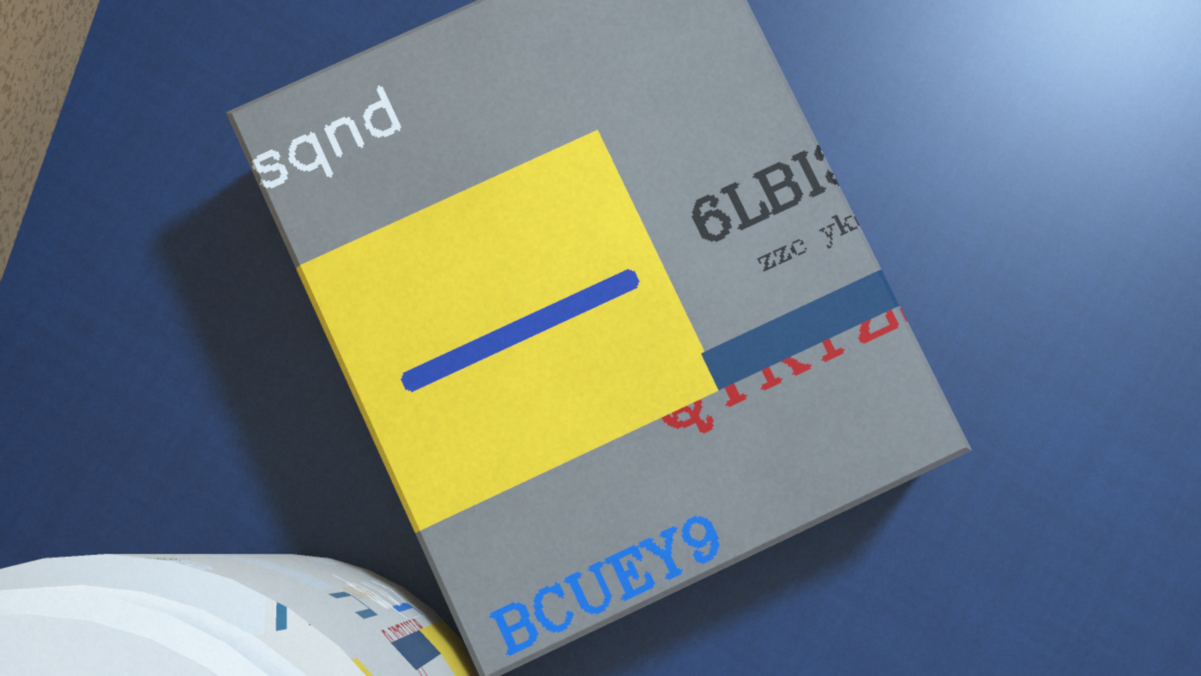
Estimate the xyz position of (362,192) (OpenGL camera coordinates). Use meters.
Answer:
(-0.033, 0.020, -0.220)

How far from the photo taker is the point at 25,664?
124 millimetres

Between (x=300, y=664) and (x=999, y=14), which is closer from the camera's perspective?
(x=300, y=664)

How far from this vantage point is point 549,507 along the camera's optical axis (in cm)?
21.4

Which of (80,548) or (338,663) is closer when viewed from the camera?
(338,663)

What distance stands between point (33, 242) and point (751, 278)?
0.114 metres

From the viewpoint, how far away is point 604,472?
0.215 m

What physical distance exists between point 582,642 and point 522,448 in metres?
0.040

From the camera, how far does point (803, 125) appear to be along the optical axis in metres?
0.222

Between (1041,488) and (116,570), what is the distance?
0.150 m

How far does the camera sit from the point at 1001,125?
0.250 m

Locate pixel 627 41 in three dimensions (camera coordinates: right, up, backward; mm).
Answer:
(4, 42, -223)

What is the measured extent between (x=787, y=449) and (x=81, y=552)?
10.9 centimetres

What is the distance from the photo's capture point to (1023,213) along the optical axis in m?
0.248

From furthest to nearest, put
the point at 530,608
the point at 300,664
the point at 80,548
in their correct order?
the point at 80,548 > the point at 530,608 > the point at 300,664

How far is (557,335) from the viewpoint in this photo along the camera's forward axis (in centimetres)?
21.7

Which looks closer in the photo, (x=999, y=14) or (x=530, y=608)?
(x=530, y=608)

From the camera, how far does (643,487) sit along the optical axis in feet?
0.704

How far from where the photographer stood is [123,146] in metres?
0.249

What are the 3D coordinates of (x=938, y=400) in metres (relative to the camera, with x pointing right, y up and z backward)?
(0.046, -0.009, -0.216)

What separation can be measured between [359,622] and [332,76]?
87mm

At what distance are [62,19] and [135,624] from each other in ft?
0.469

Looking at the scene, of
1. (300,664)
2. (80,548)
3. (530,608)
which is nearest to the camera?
(300,664)
